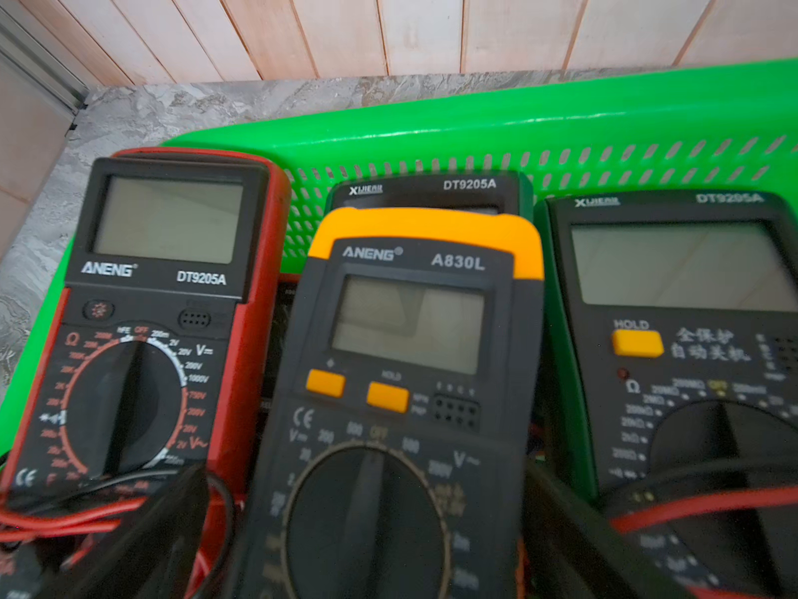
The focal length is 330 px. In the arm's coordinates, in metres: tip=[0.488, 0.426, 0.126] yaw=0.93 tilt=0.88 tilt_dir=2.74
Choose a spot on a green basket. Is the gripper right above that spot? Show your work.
Green basket: at (750, 126)
Spot straight below the gripper: (366, 486)
Offset right in the picture ≈ 0.133 m
Offset up in the picture ≈ 0.107 m
Picture right, in the arm's axes = (cos(yaw), sin(yaw)) = (cos(0.93), sin(0.93)) = (0.598, 0.802)
Picture up, in the arm's axes = (-sin(yaw), cos(yaw)) = (-0.802, 0.598)
Move = offset right × picture right + offset up × picture up = 0.133 × (0.598, 0.802) + 0.107 × (-0.802, 0.598) = (-0.006, 0.171) m
Target = tip + move = (0.488, 0.426) + (-0.006, 0.171) = (0.482, 0.597) m
Length of the move = √((-0.006)² + 0.171²) = 0.171 m
Lined up (within 0.02 m)? 0.171 ≥ 0.02, so no
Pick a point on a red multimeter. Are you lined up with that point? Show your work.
Red multimeter: at (145, 398)
Spot straight below the gripper: (366, 486)
Offset right in the picture ≈ -0.084 m
Offset up in the picture ≈ 0.024 m
Picture right, in the arm's axes = (cos(yaw), sin(yaw)) = (cos(0.93), sin(0.93)) = (0.598, 0.802)
Picture up, in the arm's axes = (-sin(yaw), cos(yaw)) = (-0.802, 0.598)
Move = offset right × picture right + offset up × picture up = -0.084 × (0.598, 0.802) + 0.024 × (-0.802, 0.598) = (-0.069, -0.053) m
Target = tip + move = (0.488, 0.426) + (-0.069, -0.053) = (0.419, 0.373) m
Length of the move = √((-0.069)² + (-0.053)²) = 0.087 m
Lined up (within 0.02 m)? 0.087 ≥ 0.02, so no
